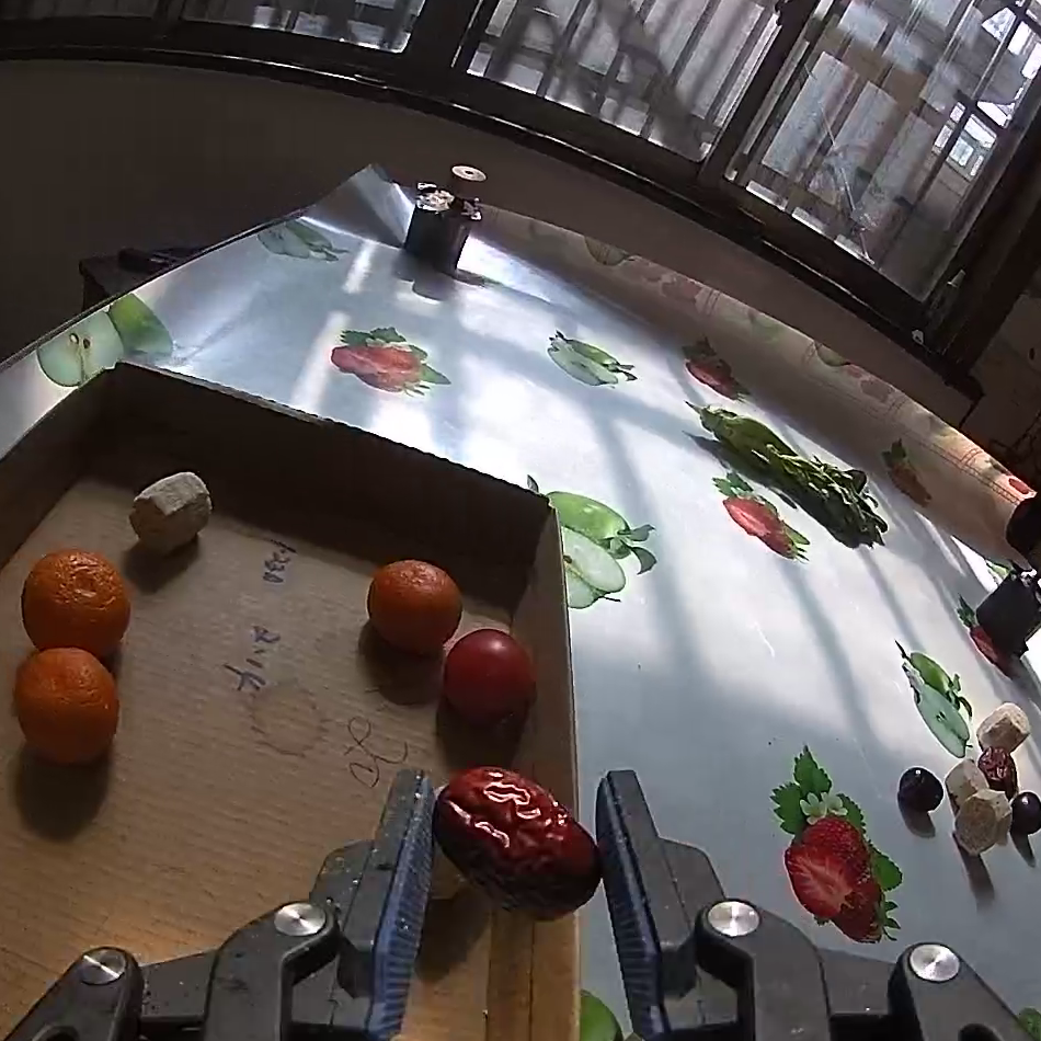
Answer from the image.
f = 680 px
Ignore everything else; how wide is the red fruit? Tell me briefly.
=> Close to 0.031 metres.
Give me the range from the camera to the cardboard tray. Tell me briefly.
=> It's roughly 0.228 metres from the lens.
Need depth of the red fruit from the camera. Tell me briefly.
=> 0.218 metres from the camera.
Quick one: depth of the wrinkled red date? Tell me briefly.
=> 0.111 metres.
